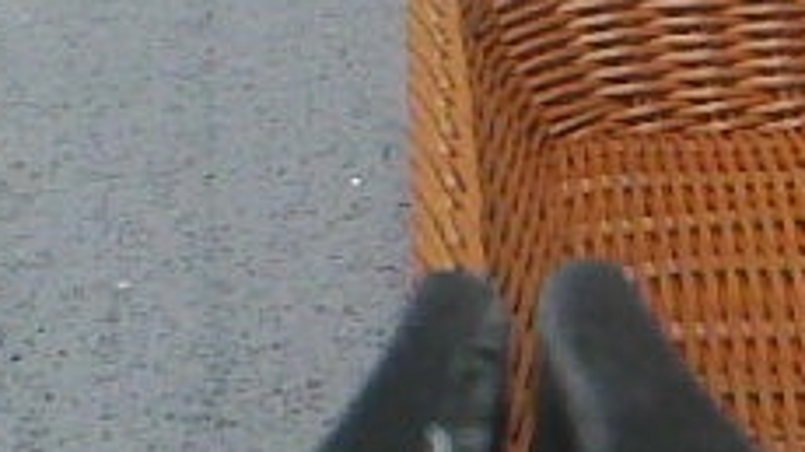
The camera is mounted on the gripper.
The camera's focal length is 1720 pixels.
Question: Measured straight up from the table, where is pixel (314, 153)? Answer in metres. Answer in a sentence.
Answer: It's 0.000 m up.

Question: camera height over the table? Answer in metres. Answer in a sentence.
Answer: The camera is at 0.241 m.

